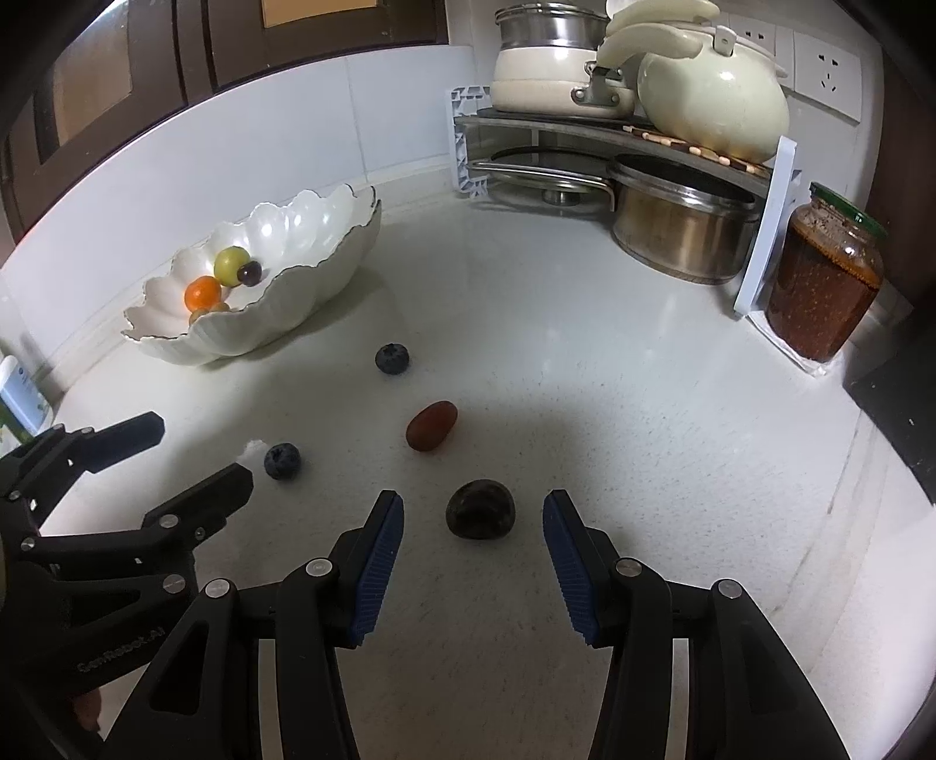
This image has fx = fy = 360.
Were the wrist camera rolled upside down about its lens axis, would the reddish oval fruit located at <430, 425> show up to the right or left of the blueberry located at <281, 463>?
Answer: Left
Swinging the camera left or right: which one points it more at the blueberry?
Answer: Left
